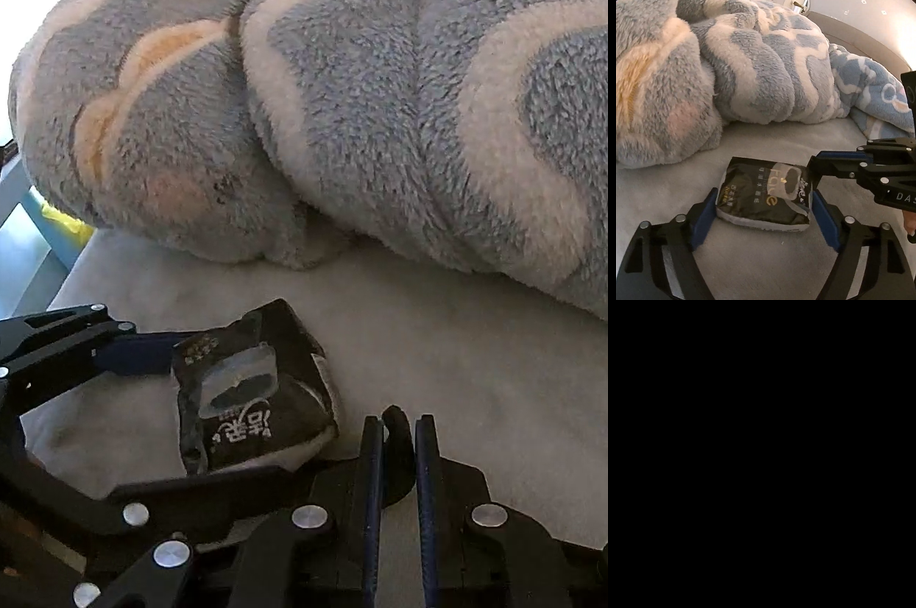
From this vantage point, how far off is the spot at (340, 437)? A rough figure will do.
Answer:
15 centimetres
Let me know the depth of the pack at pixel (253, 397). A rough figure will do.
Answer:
14 centimetres
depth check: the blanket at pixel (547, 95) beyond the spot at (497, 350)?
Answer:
no
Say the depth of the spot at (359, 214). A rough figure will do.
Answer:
15 centimetres
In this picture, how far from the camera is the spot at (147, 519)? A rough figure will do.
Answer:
10 centimetres
